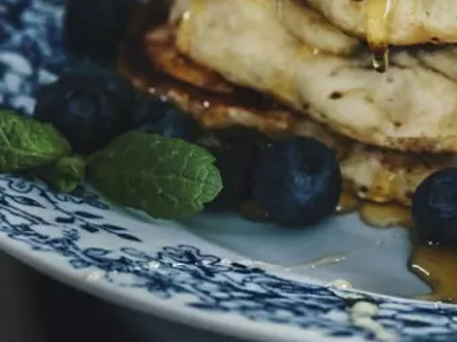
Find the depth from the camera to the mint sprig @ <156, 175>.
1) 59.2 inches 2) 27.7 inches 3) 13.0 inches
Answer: 3)
